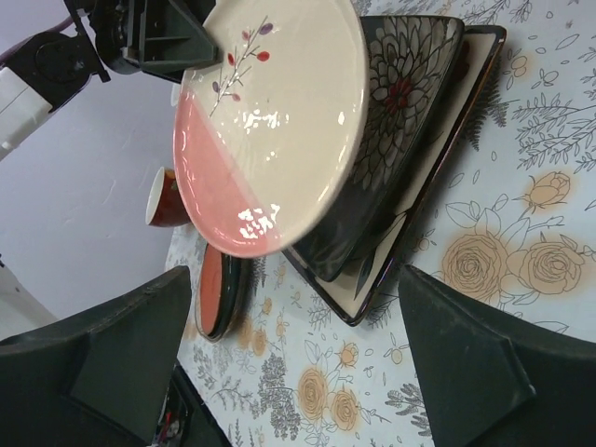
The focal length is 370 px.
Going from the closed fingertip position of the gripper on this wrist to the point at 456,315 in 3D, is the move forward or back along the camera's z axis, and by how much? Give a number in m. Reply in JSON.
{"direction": "back", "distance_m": 0.054}

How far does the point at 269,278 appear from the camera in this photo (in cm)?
40.5

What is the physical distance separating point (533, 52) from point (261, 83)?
0.170 m

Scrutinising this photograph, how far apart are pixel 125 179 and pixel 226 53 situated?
1.989 feet

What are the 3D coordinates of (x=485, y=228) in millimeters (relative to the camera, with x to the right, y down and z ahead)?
(107, 1, 208)

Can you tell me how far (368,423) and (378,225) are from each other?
0.444 ft

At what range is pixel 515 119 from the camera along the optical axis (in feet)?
0.682

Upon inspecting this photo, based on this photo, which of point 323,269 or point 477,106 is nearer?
point 477,106

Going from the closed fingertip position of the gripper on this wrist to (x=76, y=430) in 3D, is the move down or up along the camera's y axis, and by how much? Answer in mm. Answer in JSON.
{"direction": "down", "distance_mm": 22}

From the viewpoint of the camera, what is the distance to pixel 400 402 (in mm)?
229

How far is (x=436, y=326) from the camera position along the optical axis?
4.29 inches

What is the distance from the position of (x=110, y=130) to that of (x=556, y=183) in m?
0.819

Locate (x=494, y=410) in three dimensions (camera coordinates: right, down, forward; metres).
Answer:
(0.042, 0.039, 0.077)

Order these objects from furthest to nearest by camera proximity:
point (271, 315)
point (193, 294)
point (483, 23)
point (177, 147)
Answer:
point (193, 294), point (271, 315), point (177, 147), point (483, 23)

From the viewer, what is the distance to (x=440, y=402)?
0.106 metres

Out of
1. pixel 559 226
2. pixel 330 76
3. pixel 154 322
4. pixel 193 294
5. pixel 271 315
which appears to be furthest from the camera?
pixel 193 294

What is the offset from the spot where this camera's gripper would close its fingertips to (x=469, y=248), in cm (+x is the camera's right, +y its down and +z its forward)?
(10.2, -0.7, 6.4)

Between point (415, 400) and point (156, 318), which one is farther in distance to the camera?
point (415, 400)

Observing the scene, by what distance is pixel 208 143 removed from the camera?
307mm

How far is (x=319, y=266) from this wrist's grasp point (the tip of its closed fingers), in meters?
0.127

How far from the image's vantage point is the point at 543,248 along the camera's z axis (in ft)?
0.592

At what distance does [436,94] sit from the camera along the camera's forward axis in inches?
8.55

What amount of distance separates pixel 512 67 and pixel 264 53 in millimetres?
160

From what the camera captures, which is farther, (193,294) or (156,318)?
(193,294)

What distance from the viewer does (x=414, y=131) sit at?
0.233m

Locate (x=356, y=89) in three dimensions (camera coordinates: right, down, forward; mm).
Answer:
(32, -75, 199)

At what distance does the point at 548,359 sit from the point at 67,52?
1.472ft
